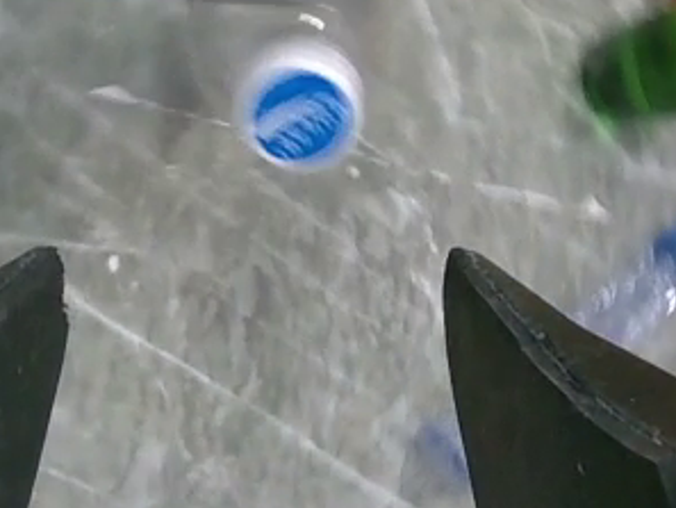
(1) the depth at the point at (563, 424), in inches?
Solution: about 3.4 in
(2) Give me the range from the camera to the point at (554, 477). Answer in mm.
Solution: about 91 mm
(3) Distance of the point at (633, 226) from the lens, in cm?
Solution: about 57.6 cm
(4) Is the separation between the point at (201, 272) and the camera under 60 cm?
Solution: yes
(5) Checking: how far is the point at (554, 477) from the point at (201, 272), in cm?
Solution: about 39.6 cm
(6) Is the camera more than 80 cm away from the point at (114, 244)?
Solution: no
